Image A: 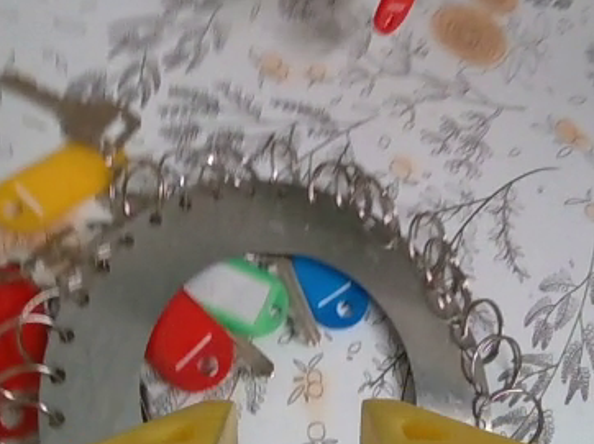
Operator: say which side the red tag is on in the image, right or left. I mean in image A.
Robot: Left
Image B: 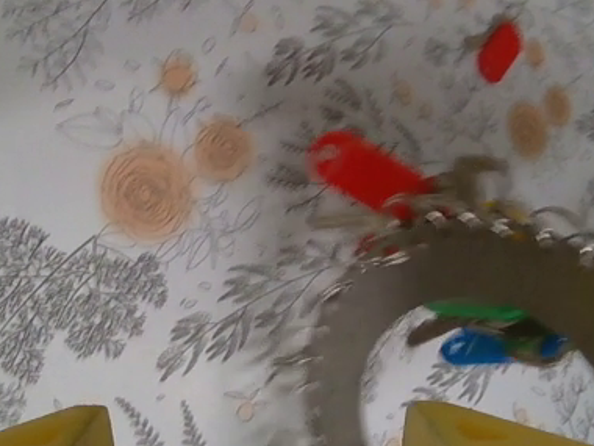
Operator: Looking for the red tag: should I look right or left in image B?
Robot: Right
